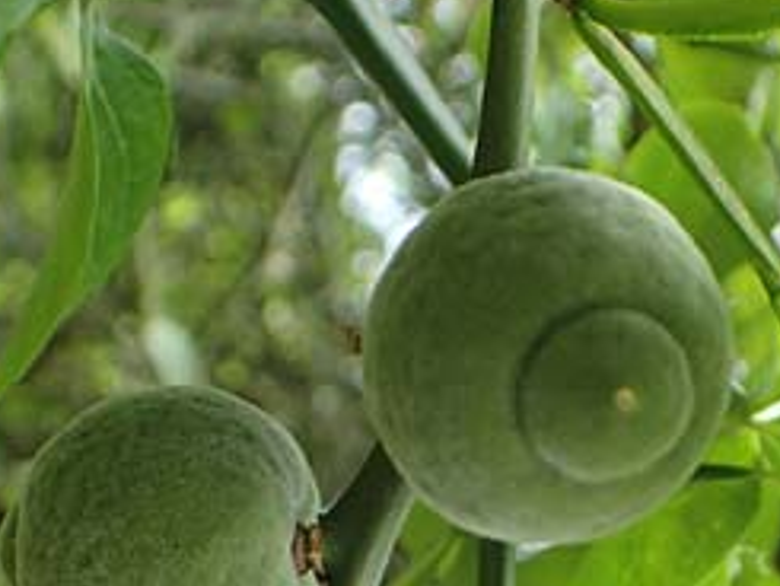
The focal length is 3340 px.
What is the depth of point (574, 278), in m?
0.288
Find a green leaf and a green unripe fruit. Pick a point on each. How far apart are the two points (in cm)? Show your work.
Green leaf: pixel (93, 195), depth: about 32.5 cm
Green unripe fruit: pixel (546, 355), depth: about 28.7 cm
Difference across the image: about 4.6 cm
Depth difference = 32.5 - 28.7 = 3.8 cm
Distance = sqrt(difference across the image^2 + depth difference^2) = sqrt(4.6^2 + 3.8^2) = 6.0 cm
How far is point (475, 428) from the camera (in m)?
0.288
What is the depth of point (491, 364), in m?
0.287
